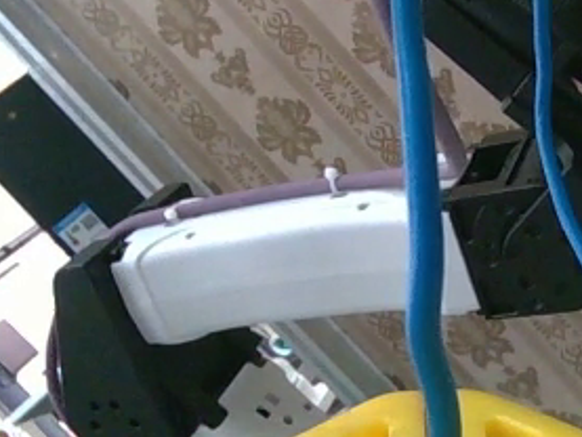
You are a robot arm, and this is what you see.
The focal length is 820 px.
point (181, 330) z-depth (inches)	16.5
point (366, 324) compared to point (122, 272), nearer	point (122, 272)
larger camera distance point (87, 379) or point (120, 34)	point (120, 34)
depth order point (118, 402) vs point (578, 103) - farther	point (118, 402)
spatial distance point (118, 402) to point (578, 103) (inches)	10.7
